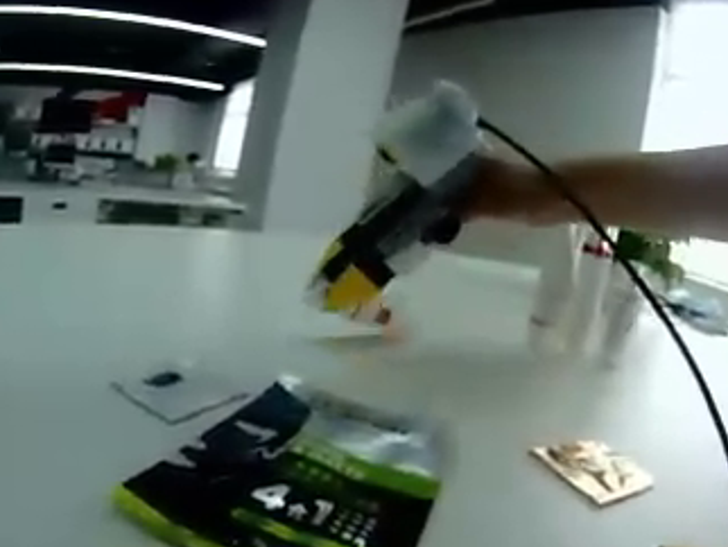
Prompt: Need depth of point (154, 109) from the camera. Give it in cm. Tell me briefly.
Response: The camera is 498 cm from point (154, 109).

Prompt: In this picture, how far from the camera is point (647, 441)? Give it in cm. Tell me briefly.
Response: 29 cm or so.

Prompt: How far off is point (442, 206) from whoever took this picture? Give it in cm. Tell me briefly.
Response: Close to 36 cm.

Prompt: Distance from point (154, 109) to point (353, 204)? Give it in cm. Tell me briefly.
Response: Best guess: 333 cm.

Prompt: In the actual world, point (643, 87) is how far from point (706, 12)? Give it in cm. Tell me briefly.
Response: ~67 cm

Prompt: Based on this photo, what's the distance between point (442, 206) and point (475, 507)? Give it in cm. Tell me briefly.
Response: approx 23 cm

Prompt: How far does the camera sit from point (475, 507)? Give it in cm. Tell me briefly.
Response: Roughly 20 cm.

